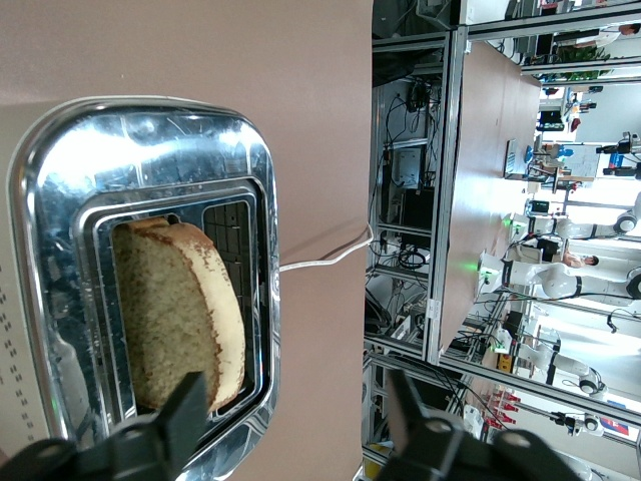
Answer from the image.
**Question:** Estimate the distance from the camera to the spot at pixel <199, 367>. No need to be exact.
**Answer:** I'd say 0.19 meters.

**Question:** The spot at pixel <416, 445> closer than the spot at pixel <351, 464>?
**Answer:** yes

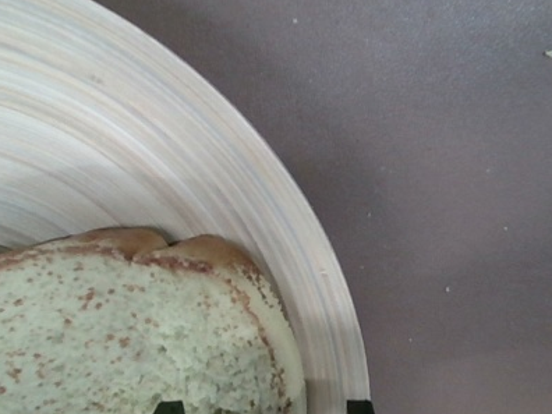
**Question:** Estimate the distance from the camera to the spot at pixel <140, 49>. No need to be exact.
**Answer:** I'd say 0.15 meters.

**Question:** The spot at pixel <155, 391> closer than the spot at pixel <476, 258>?
**Answer:** yes

